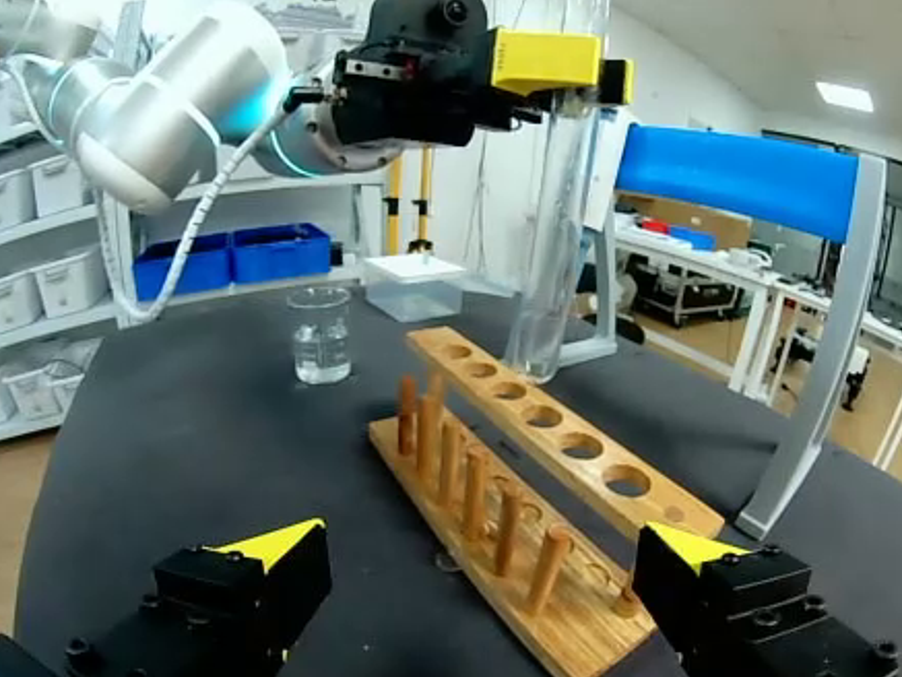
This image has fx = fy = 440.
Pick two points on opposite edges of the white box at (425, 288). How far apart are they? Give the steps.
True size ≈ 19.9 cm
Edge pixels: (364, 288), (494, 288)
Apparent size = 494 - 364 = 130 px
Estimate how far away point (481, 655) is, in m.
0.180
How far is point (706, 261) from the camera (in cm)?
168.9
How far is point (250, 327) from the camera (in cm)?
53.9
